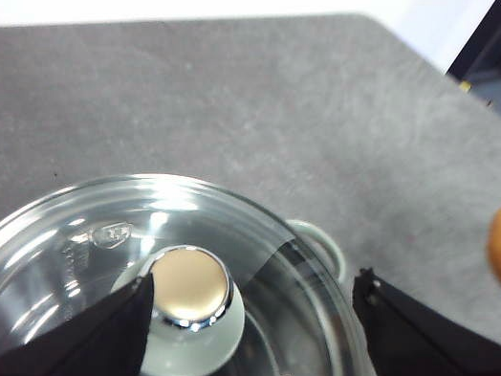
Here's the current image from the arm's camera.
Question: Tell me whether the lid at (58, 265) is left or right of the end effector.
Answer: Left

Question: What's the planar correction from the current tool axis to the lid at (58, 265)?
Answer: Left by 13.0 centimetres, then down by 7.1 centimetres

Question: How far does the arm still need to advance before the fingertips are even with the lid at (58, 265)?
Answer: Approximately 13.9 centimetres

